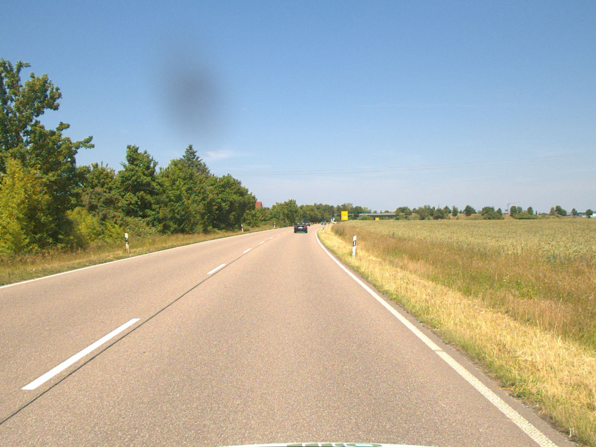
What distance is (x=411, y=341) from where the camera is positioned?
7919 mm

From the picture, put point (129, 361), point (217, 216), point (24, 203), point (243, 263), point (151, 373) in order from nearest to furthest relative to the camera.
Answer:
1. point (151, 373)
2. point (129, 361)
3. point (243, 263)
4. point (24, 203)
5. point (217, 216)

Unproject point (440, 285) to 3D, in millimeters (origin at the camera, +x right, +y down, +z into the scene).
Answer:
(3661, 1514, 15494)

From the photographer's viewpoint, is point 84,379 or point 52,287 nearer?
point 84,379

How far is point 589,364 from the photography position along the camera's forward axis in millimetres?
6869

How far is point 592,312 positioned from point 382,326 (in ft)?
13.2

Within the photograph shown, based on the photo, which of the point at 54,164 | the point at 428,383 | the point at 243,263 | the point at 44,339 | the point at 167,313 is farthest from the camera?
the point at 54,164

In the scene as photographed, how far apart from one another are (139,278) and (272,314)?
7.01 m

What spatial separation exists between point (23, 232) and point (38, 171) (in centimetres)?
357

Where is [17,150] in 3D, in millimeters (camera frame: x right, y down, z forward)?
(-12044, -2975, 25905)

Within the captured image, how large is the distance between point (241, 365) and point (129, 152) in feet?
144

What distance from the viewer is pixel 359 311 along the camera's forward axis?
10.3 m

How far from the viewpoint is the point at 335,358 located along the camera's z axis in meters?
6.79

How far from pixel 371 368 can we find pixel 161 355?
7.78 feet

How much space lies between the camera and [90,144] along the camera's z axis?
91.6 ft

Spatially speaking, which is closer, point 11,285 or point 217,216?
point 11,285

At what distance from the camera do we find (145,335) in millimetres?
7934

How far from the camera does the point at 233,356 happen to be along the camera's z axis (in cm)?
685

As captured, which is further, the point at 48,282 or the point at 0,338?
the point at 48,282

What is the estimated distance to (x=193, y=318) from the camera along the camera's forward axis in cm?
937

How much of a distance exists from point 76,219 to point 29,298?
75.3 feet

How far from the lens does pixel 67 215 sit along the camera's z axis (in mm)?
30160

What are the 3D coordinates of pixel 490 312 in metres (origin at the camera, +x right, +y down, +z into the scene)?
(3.59, 1.59, 11.21)
